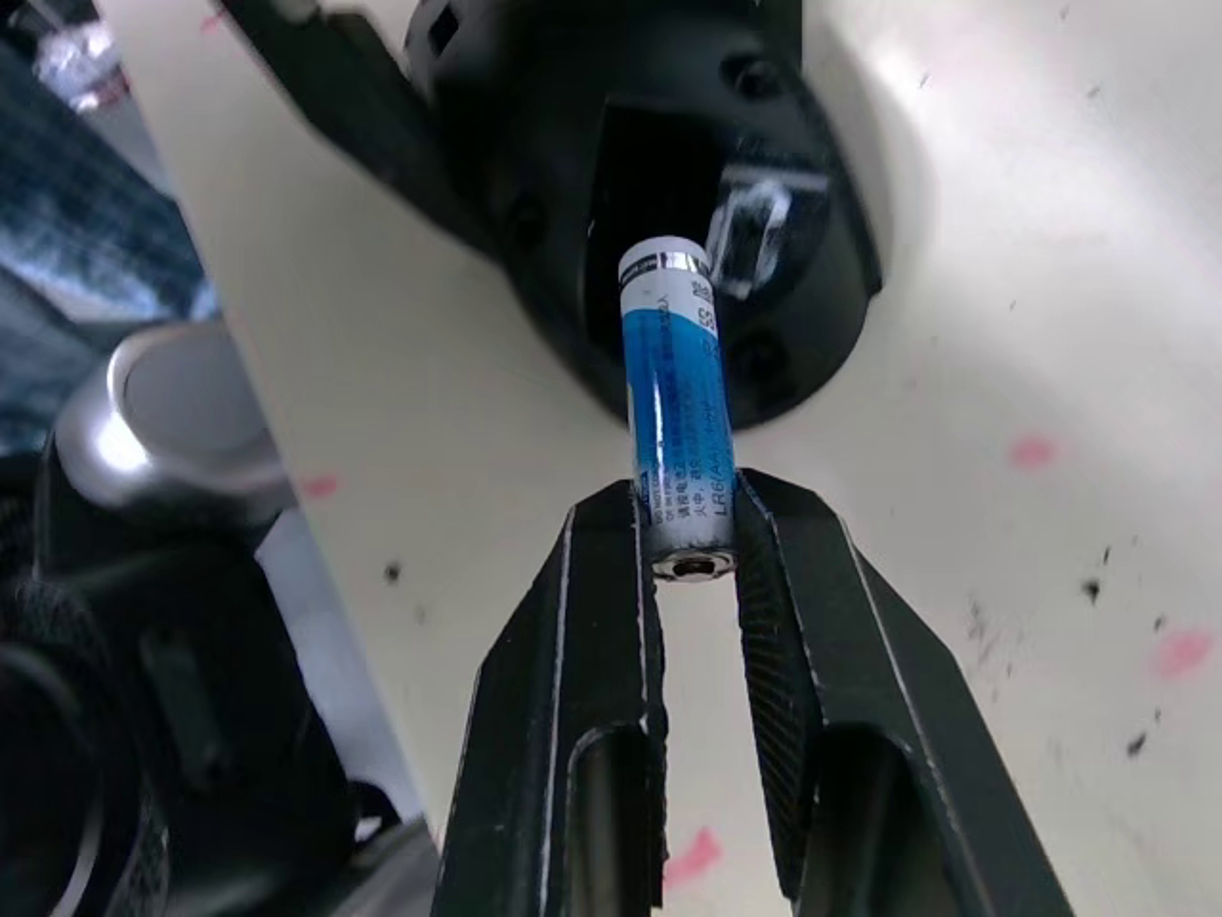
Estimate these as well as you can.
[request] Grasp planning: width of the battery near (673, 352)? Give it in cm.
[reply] Around 1.3 centimeters across.
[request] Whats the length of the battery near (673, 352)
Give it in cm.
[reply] Somewhere around 4.8 centimeters.
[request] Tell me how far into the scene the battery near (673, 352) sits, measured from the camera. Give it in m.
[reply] About 0.101 meters from the camera.
